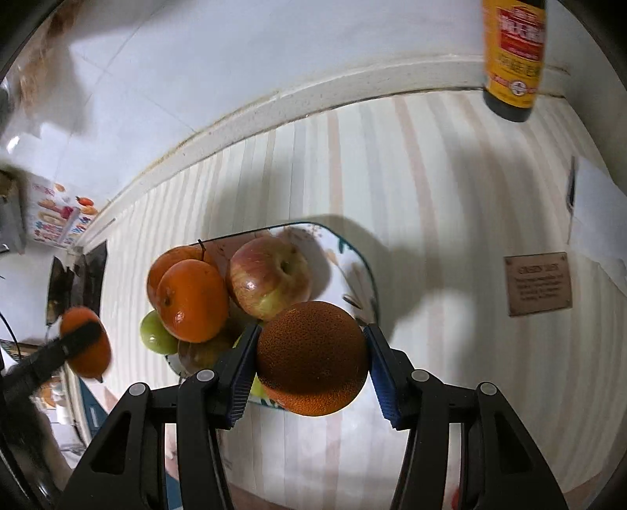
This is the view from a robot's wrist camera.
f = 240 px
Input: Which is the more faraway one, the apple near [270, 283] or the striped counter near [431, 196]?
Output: striped counter
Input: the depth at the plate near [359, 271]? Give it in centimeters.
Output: 17.6
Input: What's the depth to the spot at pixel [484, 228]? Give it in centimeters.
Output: 16.3
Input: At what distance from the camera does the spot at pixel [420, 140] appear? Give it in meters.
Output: 0.200
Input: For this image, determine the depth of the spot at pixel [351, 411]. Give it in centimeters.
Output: 17.8
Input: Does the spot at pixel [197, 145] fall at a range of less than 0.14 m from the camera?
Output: No.
